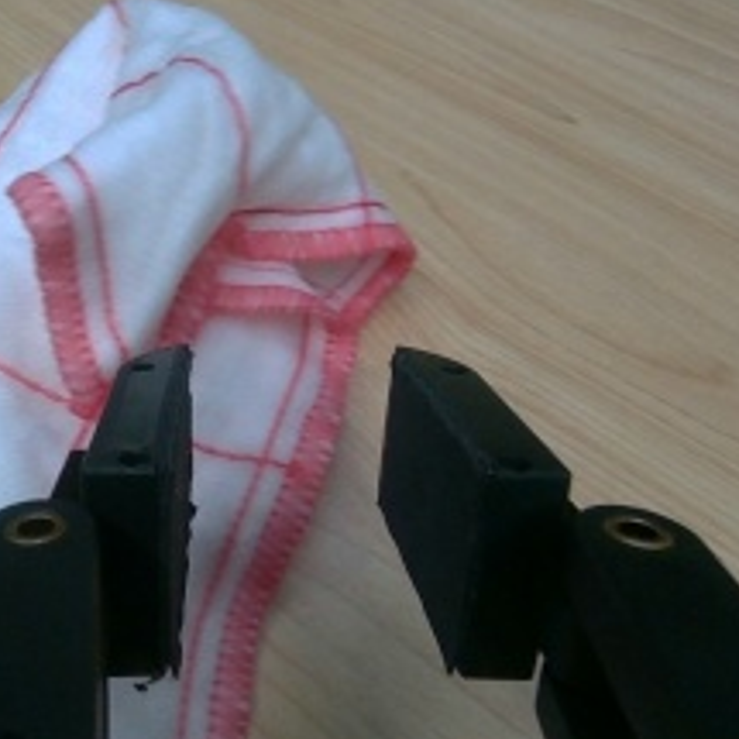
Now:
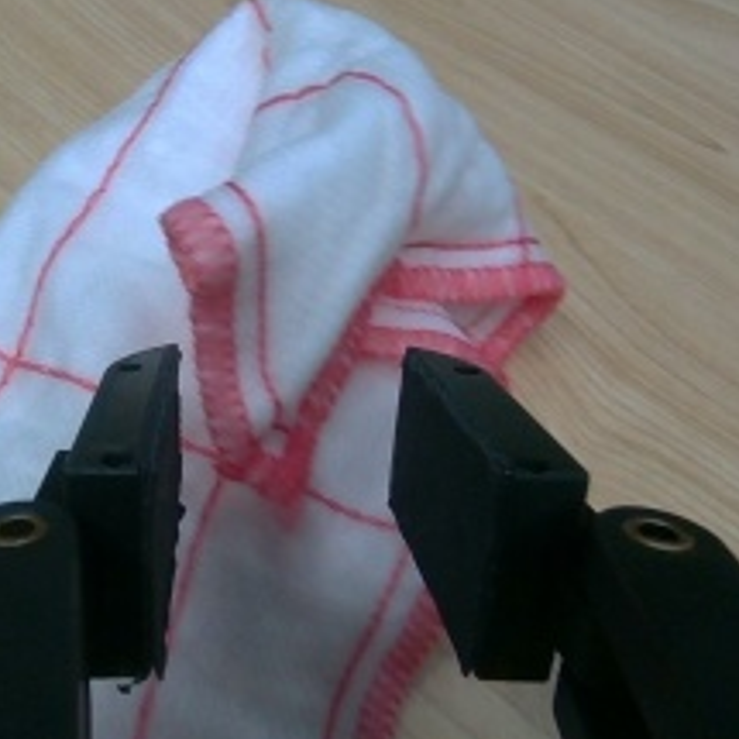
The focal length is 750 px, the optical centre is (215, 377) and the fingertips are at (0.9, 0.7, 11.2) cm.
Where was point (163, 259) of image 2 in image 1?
[30, 235]
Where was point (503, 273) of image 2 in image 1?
[348, 233]
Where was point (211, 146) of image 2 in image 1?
[77, 133]
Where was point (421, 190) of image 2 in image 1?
[245, 156]
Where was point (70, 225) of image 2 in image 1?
out of view
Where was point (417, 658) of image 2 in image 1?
[274, 576]
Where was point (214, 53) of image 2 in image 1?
[81, 52]
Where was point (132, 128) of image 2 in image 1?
[7, 122]
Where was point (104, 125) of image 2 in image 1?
out of view
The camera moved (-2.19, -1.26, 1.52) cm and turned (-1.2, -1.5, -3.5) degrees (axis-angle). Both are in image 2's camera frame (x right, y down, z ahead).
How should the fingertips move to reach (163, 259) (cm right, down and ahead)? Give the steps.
Same point in image 1: (30, 235)
Lens distortion: small
Corrected for the turn = (30, 235) rotated by (1.2, 1.5, 3.5) degrees = (59, 209)
Parallax in x = 59 − 163 = -104 px
Pixels from centre = 59 − 215 = -156 px
Depth = (focal length × move right − pixels from centre × move ahead) / parallax = (750 × (-2.19) − (-156) × 1.52) / (-104) = (-1642.5 − (-237.12)) / (-104) = -1405.38 / (-104) = 13.5 cm
Right of the camera = (x − centre x) × depth / focal length = (163 − 215) × 13.5 / 750 = -0.9 cm
Down from the camera = (y − centre y) × depth / focal length = (259 − 377) × 13.5 / 750 = -2.1 cm
Offset = (right, down, depth) − fingertips = (-0.9, -2.1, 13.5) − (0.9, 0.7, 11.2) = (-1.8, -2.8, 2.3) cm
Between the fingers? no
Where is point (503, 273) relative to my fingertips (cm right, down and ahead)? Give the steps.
Same point in image 1: (348, 233)
Lens distortion: small
Corrected for the turn = (348, 233) rotated by (1.2, 1.5, 3.5) degrees = (378, 225)
Parallax in x = 378 − 503 = -125 px
Pixels from centre = 378 − 215 = 163 px
Depth = (focal length × move right − pixels from centre × move ahead) / parallax = (750 × (-2.19) − 163 × 1.52) / (-125) = (-1642.5 − 247.76) / (-125) = -1890.26 / (-125) = 15.1 cm
Right of the camera = (x − centre x) × depth / focal length = (503 − 215) × 15.1 / 750 = 5.8 cm
Down from the camera = (y − centre y) × depth / focal length = (273 − 377) × 15.1 / 750 = -2.1 cm
Offset = (right, down, depth) − fingertips = (5.8, -2.1, 15.1) − (0.9, 0.7, 11.2) = (4.9, -2.8, 3.9) cm
Between the fingers? no
